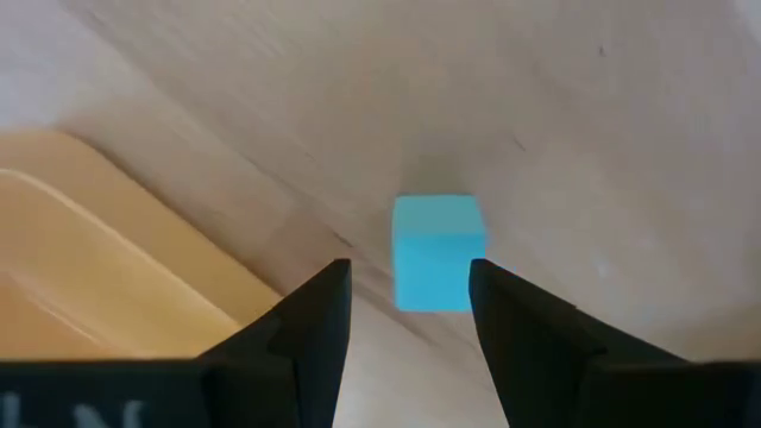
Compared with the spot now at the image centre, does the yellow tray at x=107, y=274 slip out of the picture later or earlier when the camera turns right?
Earlier
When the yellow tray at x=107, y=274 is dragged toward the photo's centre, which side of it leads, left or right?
Right
